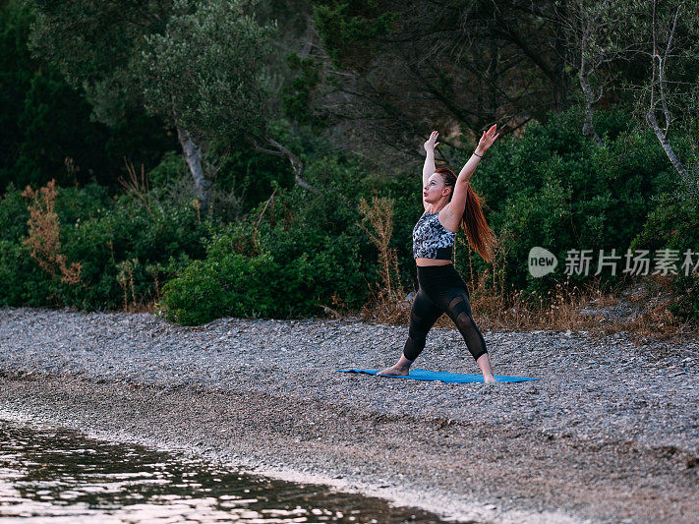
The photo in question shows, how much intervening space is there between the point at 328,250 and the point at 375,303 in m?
1.21

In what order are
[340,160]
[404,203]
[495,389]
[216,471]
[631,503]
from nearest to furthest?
1. [631,503]
2. [216,471]
3. [495,389]
4. [404,203]
5. [340,160]

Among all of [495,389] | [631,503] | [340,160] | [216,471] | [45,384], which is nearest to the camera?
[631,503]

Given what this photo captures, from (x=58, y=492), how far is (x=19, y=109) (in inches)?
1442

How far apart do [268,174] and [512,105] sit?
7267mm

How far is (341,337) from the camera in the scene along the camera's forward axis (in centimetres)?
2181

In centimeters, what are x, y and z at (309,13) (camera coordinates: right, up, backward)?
(-116, 718, -4978)

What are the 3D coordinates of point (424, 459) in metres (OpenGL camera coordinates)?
(0.51, -1.34, -11.69)

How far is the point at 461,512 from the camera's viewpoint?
9.60 metres

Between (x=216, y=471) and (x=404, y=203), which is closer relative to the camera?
(x=216, y=471)

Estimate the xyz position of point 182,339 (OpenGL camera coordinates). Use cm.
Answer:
(-221, -103, -2275)

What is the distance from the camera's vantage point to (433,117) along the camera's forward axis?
31.1 meters

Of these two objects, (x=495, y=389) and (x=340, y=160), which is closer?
(x=495, y=389)

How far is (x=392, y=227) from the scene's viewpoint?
2601 centimetres

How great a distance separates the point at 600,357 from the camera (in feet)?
59.0

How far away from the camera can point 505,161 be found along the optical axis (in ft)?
83.4

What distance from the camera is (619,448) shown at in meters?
11.4

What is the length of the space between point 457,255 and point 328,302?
7.45ft

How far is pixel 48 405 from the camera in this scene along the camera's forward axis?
16.6 metres

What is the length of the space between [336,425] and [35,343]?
34.4 feet

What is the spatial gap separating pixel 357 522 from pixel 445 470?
1866 millimetres

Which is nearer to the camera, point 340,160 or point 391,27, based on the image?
point 391,27

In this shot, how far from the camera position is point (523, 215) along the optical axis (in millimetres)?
22527
